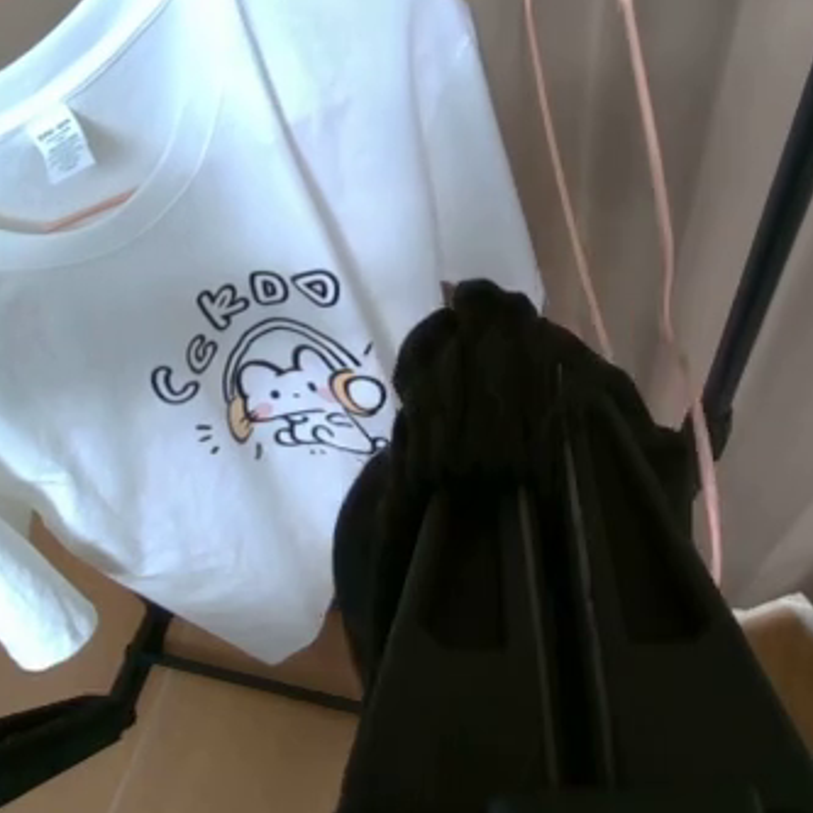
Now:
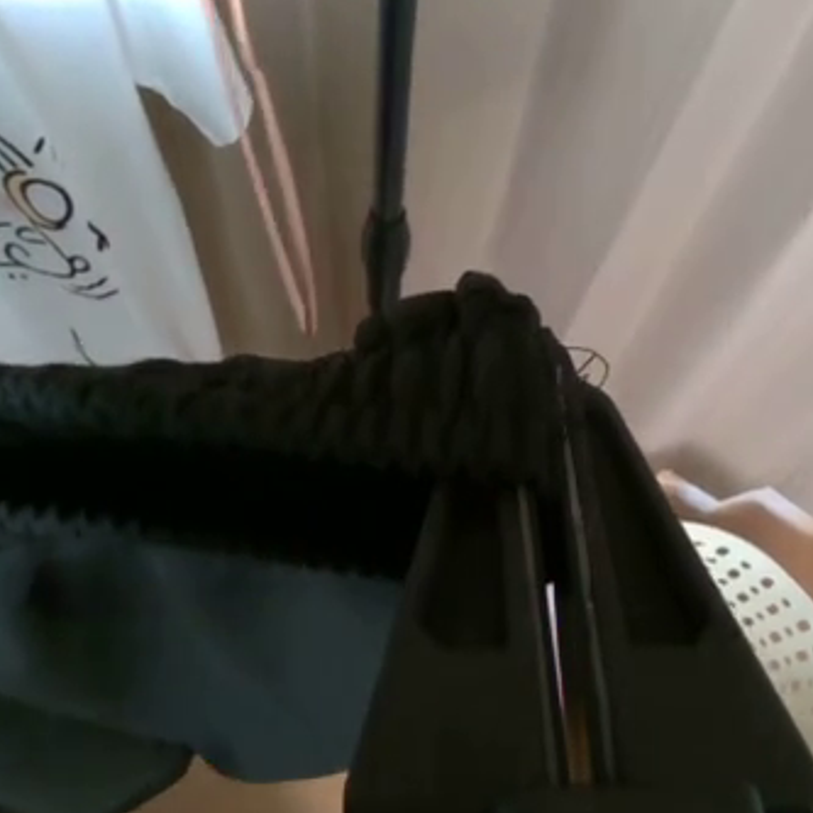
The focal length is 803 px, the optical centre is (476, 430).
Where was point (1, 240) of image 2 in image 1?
[311, 423]
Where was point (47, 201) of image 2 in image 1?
[365, 393]
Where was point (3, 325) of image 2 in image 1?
[300, 495]
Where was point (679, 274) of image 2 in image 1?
out of view
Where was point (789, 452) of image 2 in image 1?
out of view
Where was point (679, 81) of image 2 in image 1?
out of view
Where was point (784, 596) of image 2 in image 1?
out of view
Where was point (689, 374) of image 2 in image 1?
out of view
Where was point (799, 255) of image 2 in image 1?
out of view
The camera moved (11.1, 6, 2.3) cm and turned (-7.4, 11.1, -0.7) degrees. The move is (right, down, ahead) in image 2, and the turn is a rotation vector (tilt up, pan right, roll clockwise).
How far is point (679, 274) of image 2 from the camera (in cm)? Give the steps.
In image 1: out of view, so can't triangulate
Depth by eye ~ 90.5 cm
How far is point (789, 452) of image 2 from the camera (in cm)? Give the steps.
In image 1: out of view, so can't triangulate
Depth by eye ~ 122.3 cm
